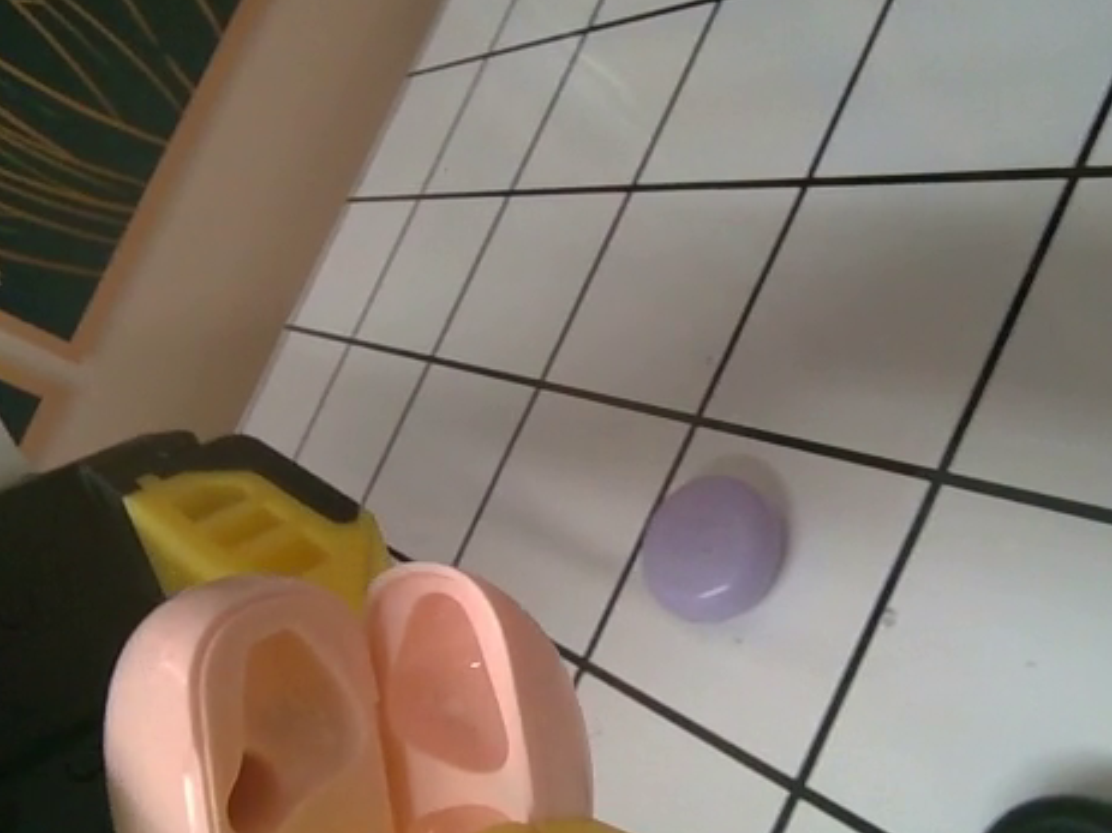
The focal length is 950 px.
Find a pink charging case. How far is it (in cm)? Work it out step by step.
Position in the image: (299, 742)
Opposite edges: (114, 805), (548, 642)
Size in the image = sqrt((548 - 114)^2 + (805 - 642)^2) = 464 px
True size: about 4.8 cm
Depth = focal length * true size / size in the image = 950 * 4.8 / 464 = 9.8 cm
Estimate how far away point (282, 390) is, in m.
0.64
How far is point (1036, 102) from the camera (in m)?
0.30
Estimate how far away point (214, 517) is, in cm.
14.5
